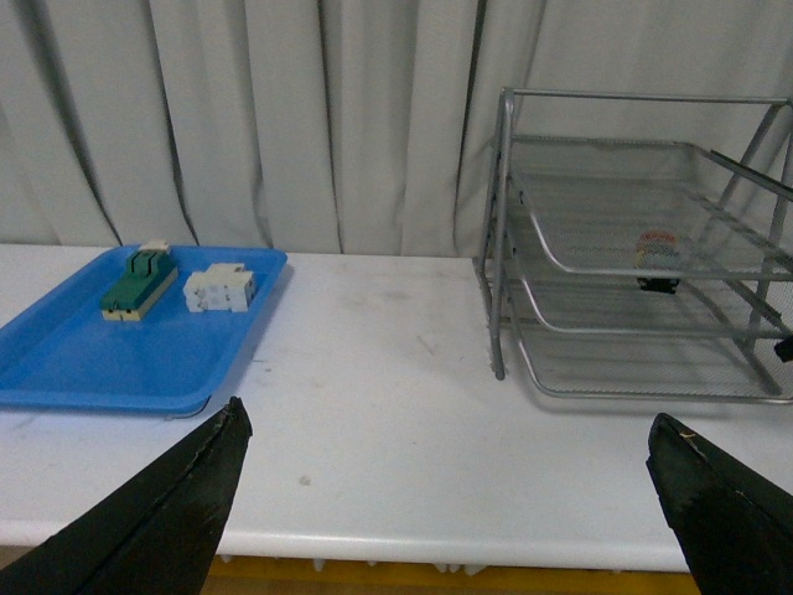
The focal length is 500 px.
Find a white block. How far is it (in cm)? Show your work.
Position in the image: (219, 288)
Edges: (183, 288), (255, 286)
Apparent span = √((255 − 183)² + (288 − 286)²) = 72 px
Actual span ≈ 8.6 cm
Distance = focal length × actual span ÷ apparent span = 500 × 8.6 ÷ 72 = 59.7 cm
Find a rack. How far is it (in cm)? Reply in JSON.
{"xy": [502, 248], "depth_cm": 52.9}
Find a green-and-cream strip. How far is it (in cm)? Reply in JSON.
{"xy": [136, 283], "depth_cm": 62.2}
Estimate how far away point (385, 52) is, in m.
0.59
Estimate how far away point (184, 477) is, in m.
0.07
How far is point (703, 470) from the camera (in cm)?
8.3
